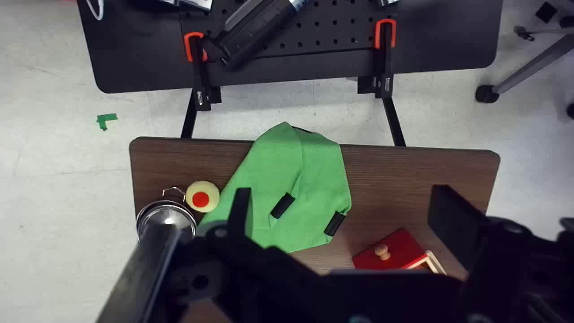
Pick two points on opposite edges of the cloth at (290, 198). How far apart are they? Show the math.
Real size ≈ 20.9 cm
Opposite edges: (239, 166), (338, 228)
Apparent size = √((338 - 239)² + (228 - 166)²) = 117 px
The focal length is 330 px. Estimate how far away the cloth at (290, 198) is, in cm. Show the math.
Distance = focal length × real size / apparent size = 330 × 20.9 / 117 = 58.9 cm
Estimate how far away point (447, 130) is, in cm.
130.5
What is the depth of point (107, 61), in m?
0.51
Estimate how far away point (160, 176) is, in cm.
56.5
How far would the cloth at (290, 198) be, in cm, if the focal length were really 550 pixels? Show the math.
Distance = focal length × real size / apparent size = 550 × 20.9 / 117 = 98.2 cm
